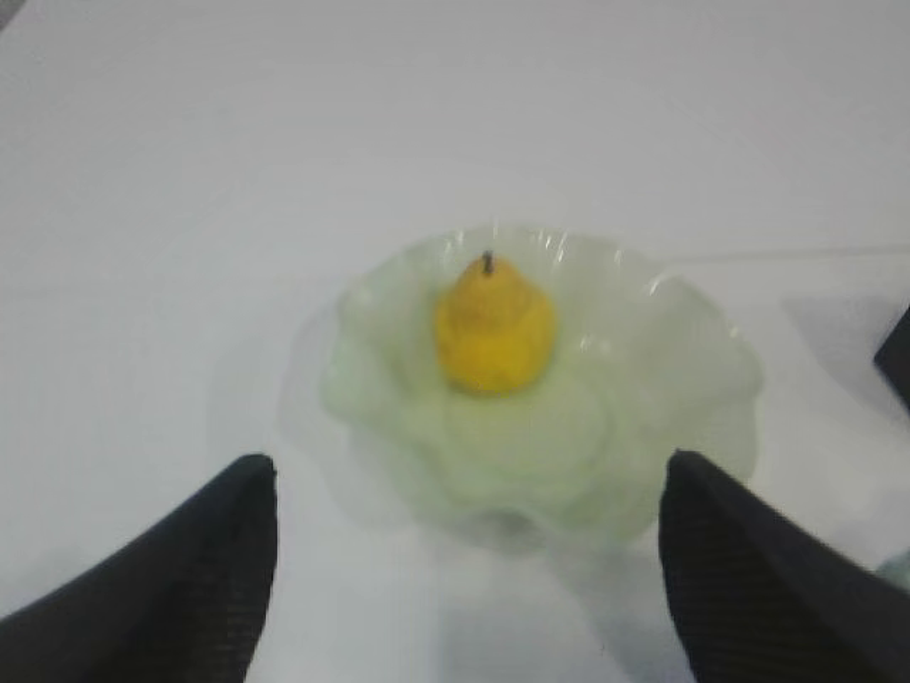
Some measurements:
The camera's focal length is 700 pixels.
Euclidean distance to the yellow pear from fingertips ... 24 centimeters
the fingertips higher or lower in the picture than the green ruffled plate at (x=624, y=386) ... lower
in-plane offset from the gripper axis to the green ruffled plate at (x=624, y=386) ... right: 10 centimeters, down: 12 centimeters
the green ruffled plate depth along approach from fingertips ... 28 centimeters
